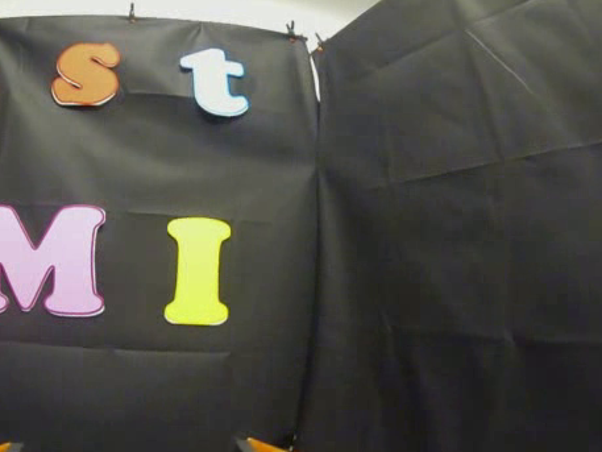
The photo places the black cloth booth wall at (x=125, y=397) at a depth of 92.1 cm.
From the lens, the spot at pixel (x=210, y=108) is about 119.6 cm away.
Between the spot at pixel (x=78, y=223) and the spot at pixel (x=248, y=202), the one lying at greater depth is the spot at pixel (x=248, y=202).
